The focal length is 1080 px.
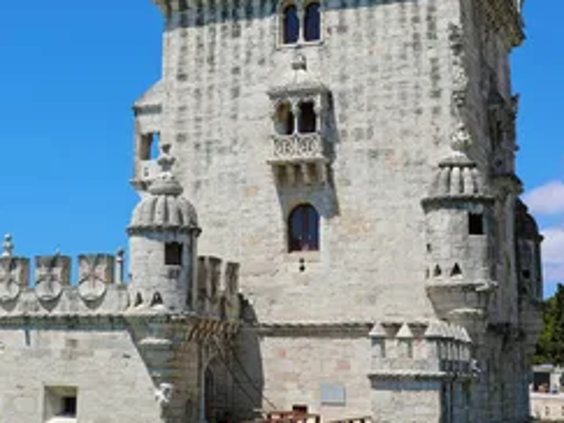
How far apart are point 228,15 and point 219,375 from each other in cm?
1156

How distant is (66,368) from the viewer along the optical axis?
30.7 meters

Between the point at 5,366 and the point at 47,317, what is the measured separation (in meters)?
2.06

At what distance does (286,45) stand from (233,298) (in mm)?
8258

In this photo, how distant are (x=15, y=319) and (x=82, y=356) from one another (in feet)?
8.18

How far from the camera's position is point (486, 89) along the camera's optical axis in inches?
1469

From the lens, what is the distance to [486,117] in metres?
37.0

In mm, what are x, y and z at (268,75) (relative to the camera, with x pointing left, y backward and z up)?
(443, -34610, 4343)

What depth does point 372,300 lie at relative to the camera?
32.6 m

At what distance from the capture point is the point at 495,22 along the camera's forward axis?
1557 inches

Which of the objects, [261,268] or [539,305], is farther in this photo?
[539,305]

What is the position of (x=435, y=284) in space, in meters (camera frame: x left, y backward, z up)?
(-4.26, -31.28, -2.03)

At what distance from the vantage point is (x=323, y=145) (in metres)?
33.1

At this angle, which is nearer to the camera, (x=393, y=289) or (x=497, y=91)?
(x=393, y=289)

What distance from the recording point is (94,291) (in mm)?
30430

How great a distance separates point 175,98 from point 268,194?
4.65 meters

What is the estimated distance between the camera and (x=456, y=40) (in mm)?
32486

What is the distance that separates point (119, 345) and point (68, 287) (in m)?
2.33

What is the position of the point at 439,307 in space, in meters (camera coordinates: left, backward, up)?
(-4.43, -31.58, -2.70)

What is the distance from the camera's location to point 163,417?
2930 centimetres
